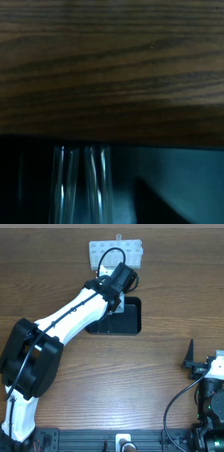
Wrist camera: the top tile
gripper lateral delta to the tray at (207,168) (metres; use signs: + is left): -0.080
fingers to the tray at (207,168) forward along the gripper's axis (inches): 1.6
